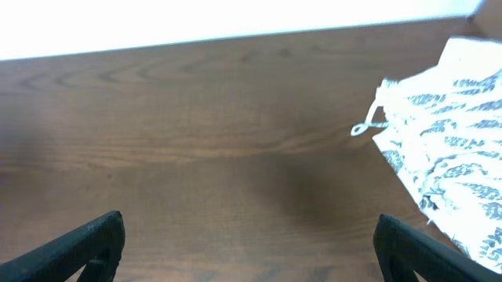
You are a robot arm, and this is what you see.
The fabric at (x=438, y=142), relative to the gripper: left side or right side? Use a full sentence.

The lateral correction needed for the fabric at (x=438, y=142) is to the right.

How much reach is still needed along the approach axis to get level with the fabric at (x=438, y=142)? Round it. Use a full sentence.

Ignoring sideways offset, the fabric at (x=438, y=142) is ahead of the fingertips along the gripper's pointing direction by 11 inches.

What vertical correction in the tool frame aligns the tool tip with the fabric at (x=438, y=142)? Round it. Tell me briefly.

It's 4 inches down.

